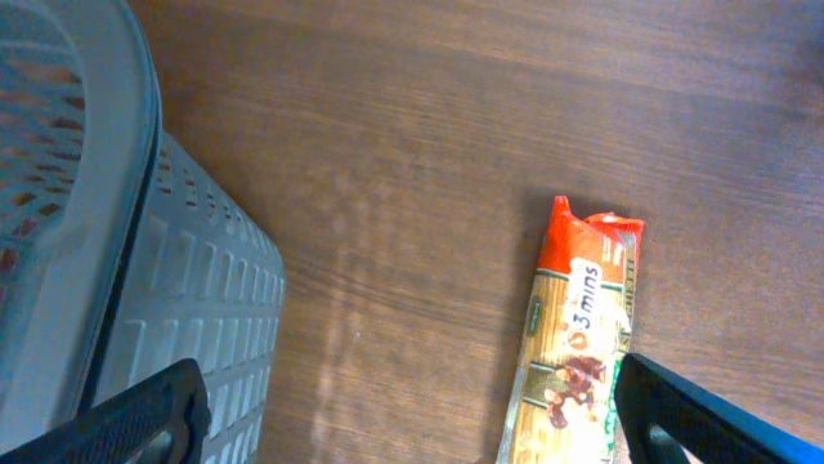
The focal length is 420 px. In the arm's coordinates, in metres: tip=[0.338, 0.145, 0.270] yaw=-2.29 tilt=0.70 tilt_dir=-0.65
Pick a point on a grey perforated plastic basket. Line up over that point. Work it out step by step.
Grey perforated plastic basket: pixel (110, 258)
Where the gripper would land: (429, 347)
Gap right in the picture ≈ -0.085 m
Gap up in the picture ≈ 0.030 m
Picture right, in the arm's axes = (cos(yaw), sin(yaw)) = (cos(-2.29), sin(-2.29)) = (-0.659, -0.752)
Picture up, in the arm's axes = (-sin(yaw), cos(yaw)) = (0.752, -0.659)
Move = gap right × picture right + gap up × picture up = -0.085 × (-0.659, -0.752) + 0.030 × (0.752, -0.659) = (0.079, 0.044) m
Goal = tip + move = (0.338, 0.145) + (0.079, 0.044) = (0.417, 0.189) m
Distance to move = √(0.079² + 0.044²) = 0.090 m
Lined up before moving (within 0.02 m)? 0.090 ≥ 0.02, so no
